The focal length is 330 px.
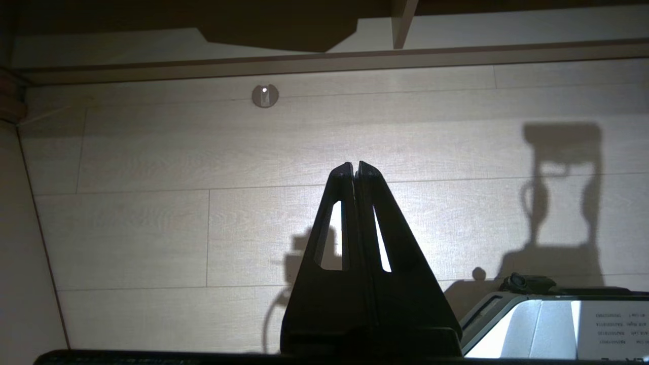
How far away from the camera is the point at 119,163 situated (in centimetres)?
70.4

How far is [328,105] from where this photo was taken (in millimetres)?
706

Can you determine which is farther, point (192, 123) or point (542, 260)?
point (192, 123)

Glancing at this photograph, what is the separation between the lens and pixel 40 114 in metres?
0.727

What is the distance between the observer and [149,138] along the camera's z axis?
27.93 inches

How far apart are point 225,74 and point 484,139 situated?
1.847 feet

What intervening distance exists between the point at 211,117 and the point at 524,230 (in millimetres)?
678

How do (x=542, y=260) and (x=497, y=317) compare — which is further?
(x=542, y=260)

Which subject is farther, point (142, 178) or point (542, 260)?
point (142, 178)

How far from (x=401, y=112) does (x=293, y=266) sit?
15.19 inches

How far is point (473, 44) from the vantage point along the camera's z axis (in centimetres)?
63.9

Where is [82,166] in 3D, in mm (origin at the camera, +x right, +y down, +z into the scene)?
(-521, -41, 707)

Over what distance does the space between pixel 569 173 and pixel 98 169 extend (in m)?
0.974

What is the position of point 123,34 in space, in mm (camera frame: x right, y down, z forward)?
(-410, -307, 670)

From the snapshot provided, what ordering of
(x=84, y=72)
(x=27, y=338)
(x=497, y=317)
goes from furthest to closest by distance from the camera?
(x=84, y=72)
(x=27, y=338)
(x=497, y=317)

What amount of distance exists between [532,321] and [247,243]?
0.486 metres

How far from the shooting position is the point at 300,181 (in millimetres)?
680

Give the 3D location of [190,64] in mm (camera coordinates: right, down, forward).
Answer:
(-272, -245, 669)

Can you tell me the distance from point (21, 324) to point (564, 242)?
1024 mm

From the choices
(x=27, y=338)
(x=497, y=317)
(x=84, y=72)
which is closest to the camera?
(x=497, y=317)

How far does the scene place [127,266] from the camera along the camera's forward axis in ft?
2.186

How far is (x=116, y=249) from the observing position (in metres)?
0.674

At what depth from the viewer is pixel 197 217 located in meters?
0.675
